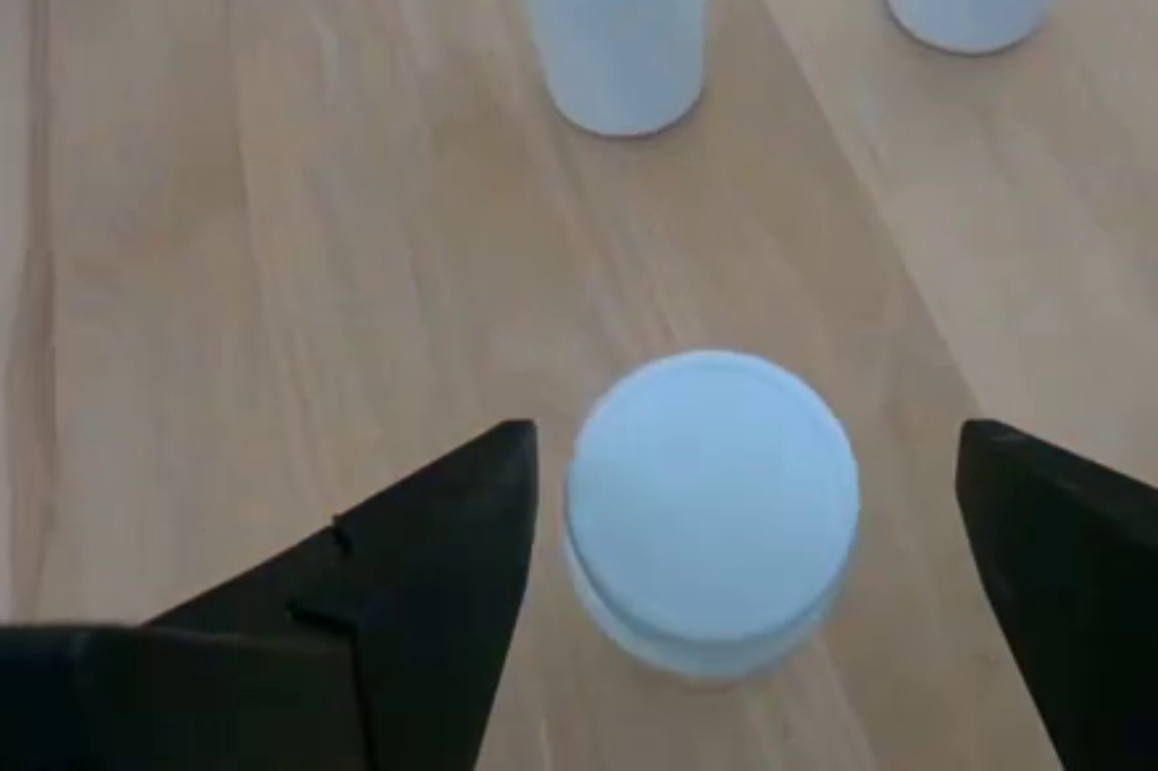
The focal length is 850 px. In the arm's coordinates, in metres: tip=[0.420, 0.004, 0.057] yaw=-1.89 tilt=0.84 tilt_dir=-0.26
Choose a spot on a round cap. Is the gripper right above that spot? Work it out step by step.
Round cap: pixel (714, 469)
Going straight down, the gripper lands at: (742, 451)
Offset right in the image ≈ -0.003 m
Offset up in the image ≈ -0.005 m
Image right, in the arm's axes = (cos(yaw), sin(yaw)) = (cos(-1.89), sin(-1.89)) = (-0.314, -0.949)
Image up, in the arm's axes = (-sin(yaw), cos(yaw)) = (0.949, -0.314)
Move = offset right * image right + offset up * image up = -0.003 * (-0.314, -0.949) + (-0.005) * (0.949, -0.314) = (-0.004, 0.004) m
Goal = tip + move = (0.420, 0.004) + (-0.004, 0.004) = (0.416, 0.008) m
Distance to move = sqrt((-0.004)^2 + 0.004^2) = 0.006 m
Lined up (within 0.02 m)? 0.006 < 0.02, so yes
